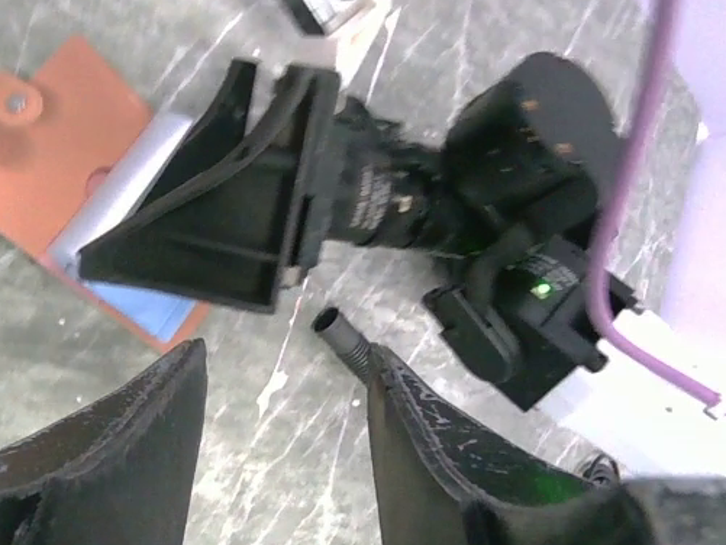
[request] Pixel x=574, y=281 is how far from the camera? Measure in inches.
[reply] 12.8 inches.
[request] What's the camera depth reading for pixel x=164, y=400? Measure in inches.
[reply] 4.6 inches.
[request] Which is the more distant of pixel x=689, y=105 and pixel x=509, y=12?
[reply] Pixel x=689, y=105.
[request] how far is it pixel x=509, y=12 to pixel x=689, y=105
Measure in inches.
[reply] 17.8 inches.
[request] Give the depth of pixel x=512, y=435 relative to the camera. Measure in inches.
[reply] 25.2 inches.
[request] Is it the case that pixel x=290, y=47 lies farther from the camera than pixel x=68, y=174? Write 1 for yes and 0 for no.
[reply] 1
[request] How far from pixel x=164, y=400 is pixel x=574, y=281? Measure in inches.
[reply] 10.0 inches.
